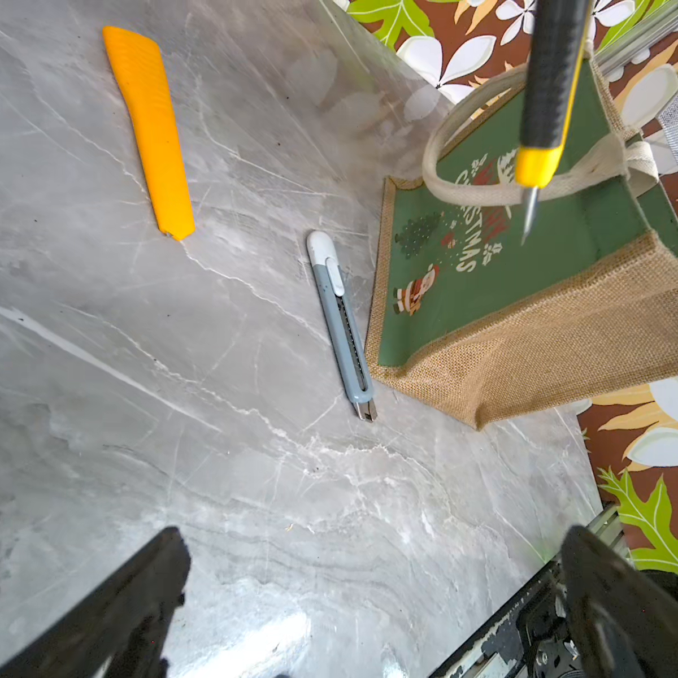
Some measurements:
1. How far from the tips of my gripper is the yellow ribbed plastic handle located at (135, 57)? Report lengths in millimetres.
325
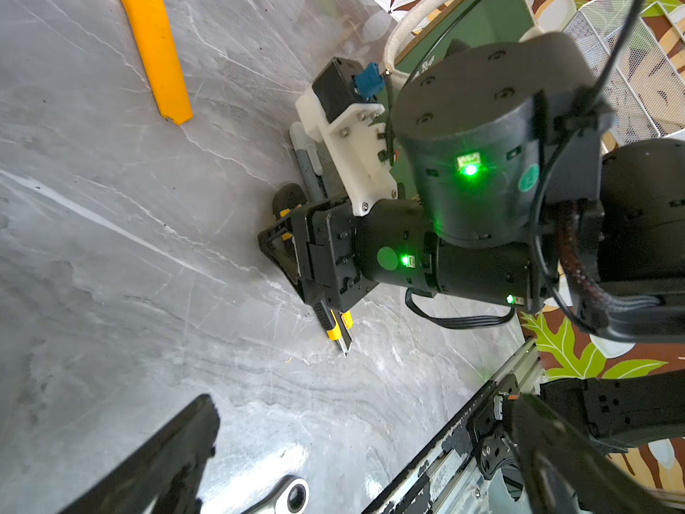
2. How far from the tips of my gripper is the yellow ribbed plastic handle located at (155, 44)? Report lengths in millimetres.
286
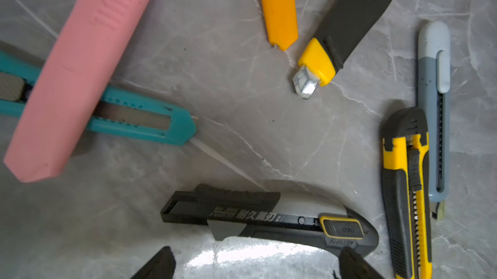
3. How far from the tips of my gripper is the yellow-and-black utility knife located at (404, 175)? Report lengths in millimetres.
138
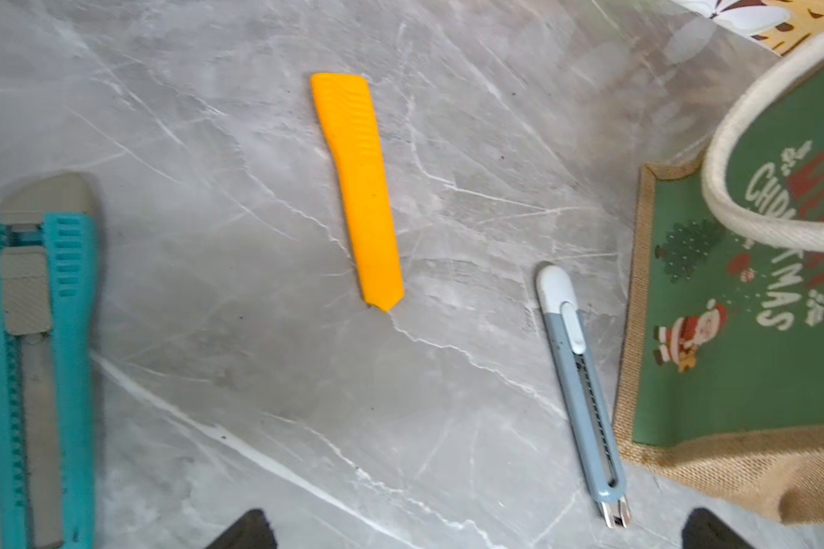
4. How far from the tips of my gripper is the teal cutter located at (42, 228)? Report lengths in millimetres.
216
